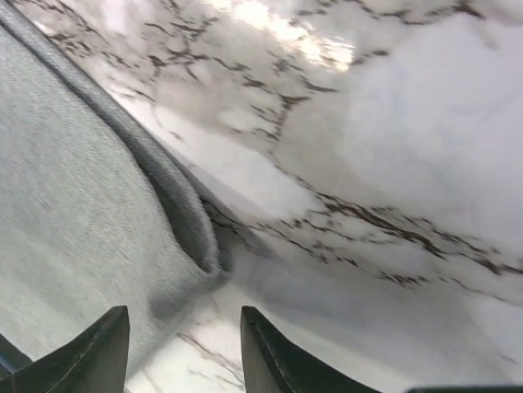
Are the gripper fingertips closer than 44mm to the cloth seen at (x=58, y=218)? True or false?
False
